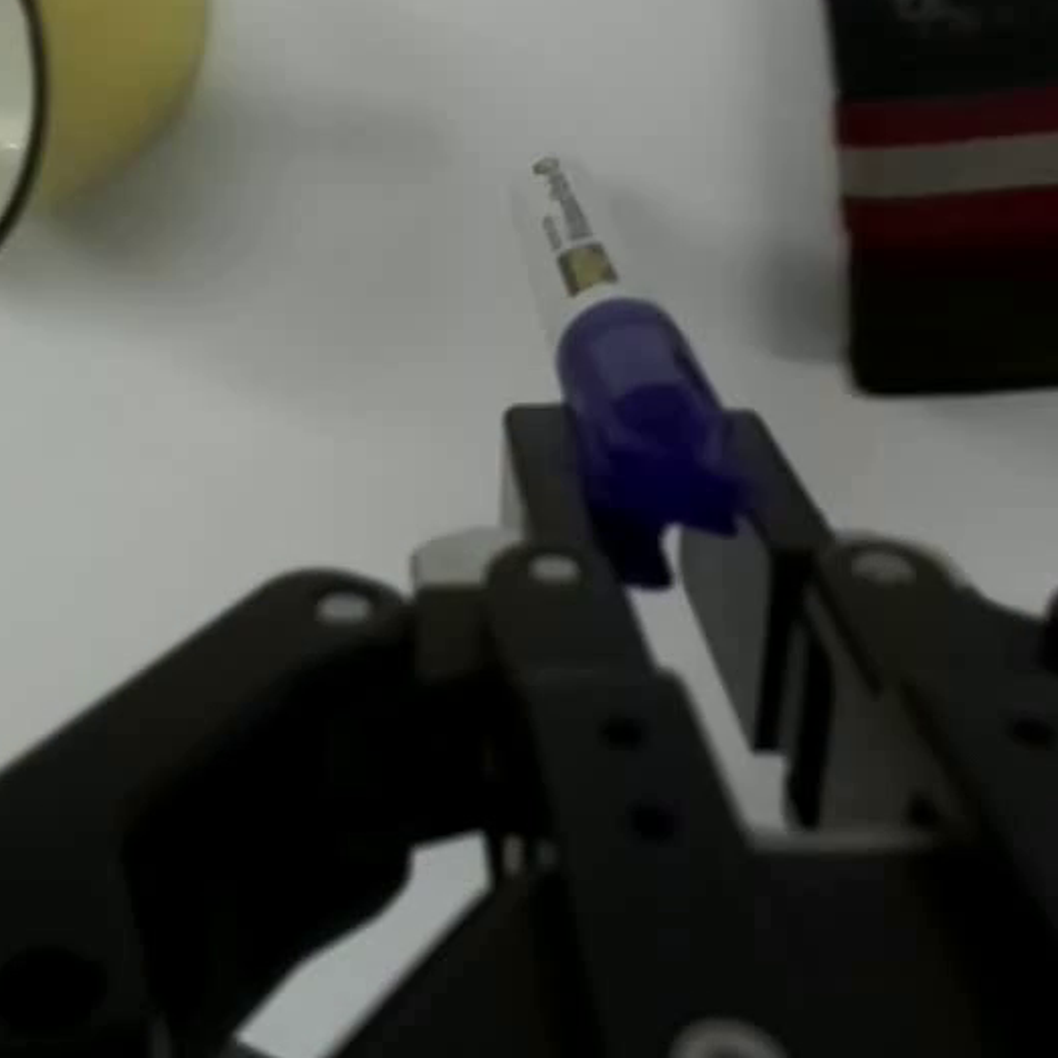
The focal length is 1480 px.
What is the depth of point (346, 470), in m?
0.357
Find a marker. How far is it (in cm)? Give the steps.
Location: (650, 417)
Edges: (554, 367), (679, 333)
Size in pixels = √((679 - 554)² + (367 - 333)²) = 130 px
True size ≈ 1.5 cm
Depth = focal length × true size / size in pixels = 1480 × 1.5 / 130 = 17.1 cm
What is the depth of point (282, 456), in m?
0.361
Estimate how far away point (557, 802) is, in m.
0.091
